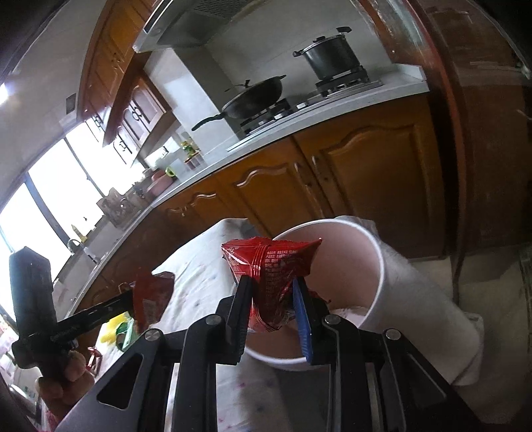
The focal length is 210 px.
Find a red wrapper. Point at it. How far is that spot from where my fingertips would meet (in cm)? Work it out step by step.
Where the fingertips would meet: at (271, 284), depth ≈ 12.9 cm
Red wrapper: at (270, 261), depth ≈ 11.7 cm
Ahead = object depth - fingertip depth = 11.7 - 12.9 = -1.2 cm
Right of the fingertips ≈ -0.1 cm
Down from the fingertips ≈ -1.7 cm
Total distance = √(ahead² + right² + down²) = √((-1.2)² + (-0.1)² + (-1.7)²) = 2.1 cm
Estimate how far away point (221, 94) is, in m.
0.985
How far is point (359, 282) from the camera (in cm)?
31.1
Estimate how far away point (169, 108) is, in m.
1.062
